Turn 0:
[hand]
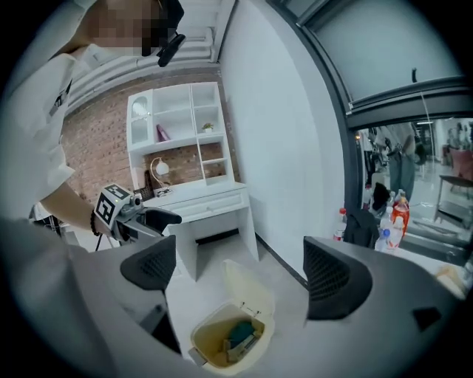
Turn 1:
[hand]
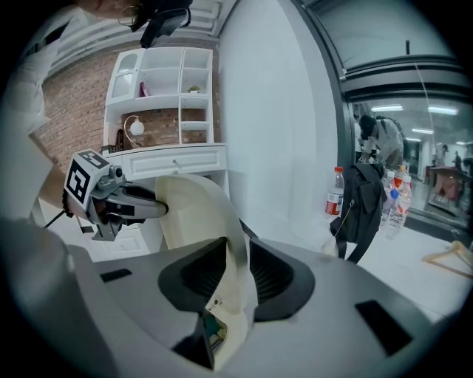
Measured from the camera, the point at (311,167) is 0.37 metres away.
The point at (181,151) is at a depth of 0.59 metres.
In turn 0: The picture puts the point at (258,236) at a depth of 1.25 metres.
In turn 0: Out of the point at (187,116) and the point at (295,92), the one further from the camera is the point at (187,116).
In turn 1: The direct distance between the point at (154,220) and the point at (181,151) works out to 0.68 metres.
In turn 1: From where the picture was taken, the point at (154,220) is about 0.81 metres away.
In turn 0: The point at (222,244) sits 1.34 metres from the camera.
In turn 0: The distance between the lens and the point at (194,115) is 1.01 metres.
